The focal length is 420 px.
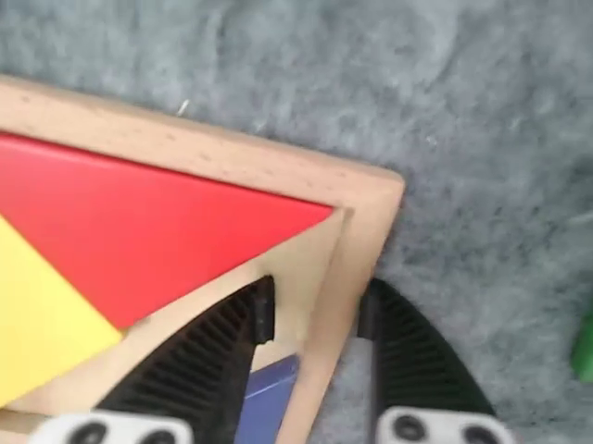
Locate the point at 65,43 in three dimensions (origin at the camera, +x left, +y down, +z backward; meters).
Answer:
(0.054, -0.040, -0.093)

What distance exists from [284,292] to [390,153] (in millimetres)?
50

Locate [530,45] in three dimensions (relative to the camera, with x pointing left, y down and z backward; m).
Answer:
(-0.049, -0.039, -0.092)

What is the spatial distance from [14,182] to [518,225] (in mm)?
127

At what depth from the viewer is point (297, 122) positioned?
99 mm

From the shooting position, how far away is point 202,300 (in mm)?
123

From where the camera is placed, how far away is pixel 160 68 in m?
0.095

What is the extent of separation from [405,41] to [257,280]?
0.232ft

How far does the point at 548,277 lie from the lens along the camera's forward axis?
0.119 m

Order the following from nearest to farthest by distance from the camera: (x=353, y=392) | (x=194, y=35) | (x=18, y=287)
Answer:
(x=194, y=35) → (x=18, y=287) → (x=353, y=392)

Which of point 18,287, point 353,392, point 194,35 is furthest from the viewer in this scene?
point 353,392

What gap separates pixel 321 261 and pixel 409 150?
0.038 meters

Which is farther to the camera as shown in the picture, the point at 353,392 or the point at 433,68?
the point at 353,392

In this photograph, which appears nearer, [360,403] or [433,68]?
[433,68]

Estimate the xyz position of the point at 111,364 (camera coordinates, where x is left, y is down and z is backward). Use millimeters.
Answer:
(63, 46, -135)

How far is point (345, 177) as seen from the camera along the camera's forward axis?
0.327 ft

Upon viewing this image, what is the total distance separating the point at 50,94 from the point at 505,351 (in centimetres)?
14.2

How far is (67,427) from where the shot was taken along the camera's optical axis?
0.231 feet

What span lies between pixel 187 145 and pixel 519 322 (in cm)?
10.7

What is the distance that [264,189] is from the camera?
102 mm

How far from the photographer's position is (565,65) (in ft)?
0.306

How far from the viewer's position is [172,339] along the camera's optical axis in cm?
9.6
